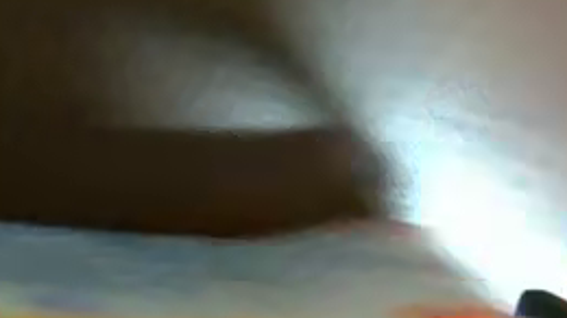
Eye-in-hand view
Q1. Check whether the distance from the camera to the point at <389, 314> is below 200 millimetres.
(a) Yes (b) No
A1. (a)

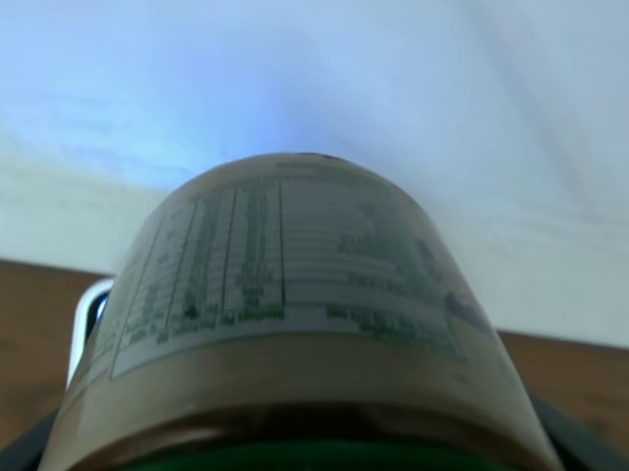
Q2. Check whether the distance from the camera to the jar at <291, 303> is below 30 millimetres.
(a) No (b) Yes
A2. (a)

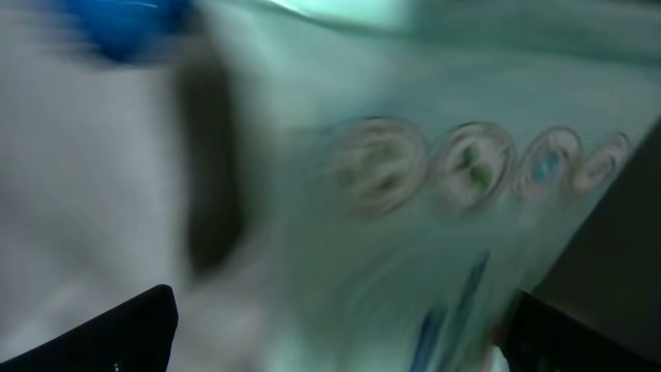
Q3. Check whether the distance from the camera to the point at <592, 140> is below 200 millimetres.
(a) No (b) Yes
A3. (b)

